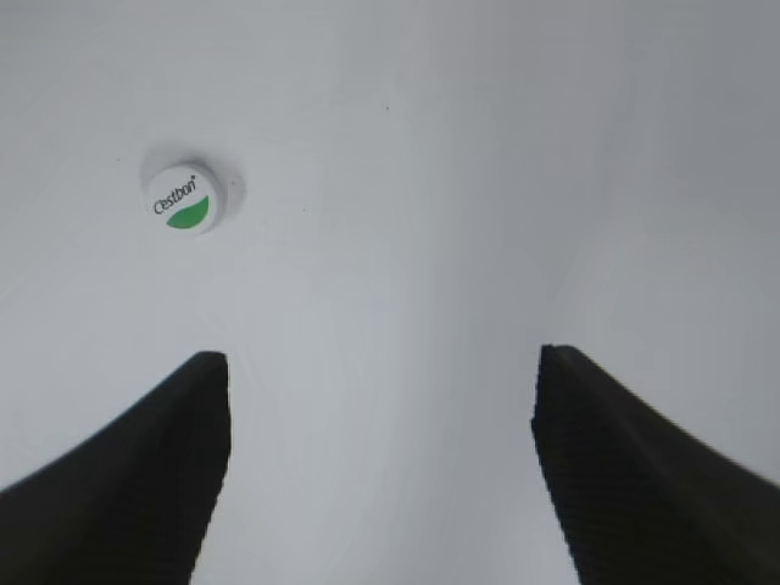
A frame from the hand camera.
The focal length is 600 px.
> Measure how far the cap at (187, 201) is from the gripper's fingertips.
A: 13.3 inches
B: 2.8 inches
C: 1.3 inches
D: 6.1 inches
D
